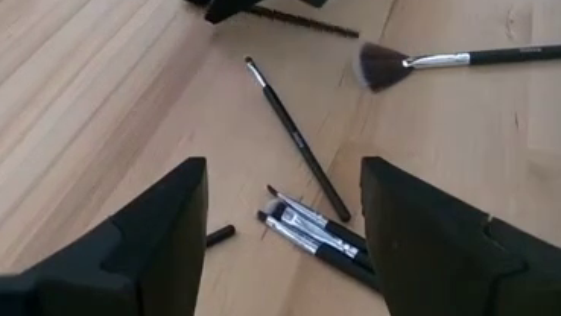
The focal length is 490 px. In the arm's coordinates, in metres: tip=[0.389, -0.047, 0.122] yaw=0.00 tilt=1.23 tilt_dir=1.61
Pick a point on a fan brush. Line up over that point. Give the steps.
Fan brush: at (481, 58)
Going straight down, the gripper lands: below the picture
Error right in the picture ≈ 0.125 m
Error up in the picture ≈ 0.176 m
Picture right, in the arm's axes = (cos(yaw), sin(yaw)) = (cos(0.00), sin(0.00)) = (1.000, 0.000)
Picture up, in the arm's axes = (-sin(yaw), cos(yaw)) = (0.000, 1.000)
Move = error right × picture right + error up × picture up = 0.125 × (1.000, 0.000) + 0.176 × (0.000, 1.000) = (0.125, 0.176) m
New position = tip + move = (0.389, -0.047) + (0.125, 0.176) = (0.514, 0.129) m
Distance to move = √(0.125² + 0.176²) = 0.216 m
Lined up already (within 0.02 m)? 0.216 ≥ 0.02, so no
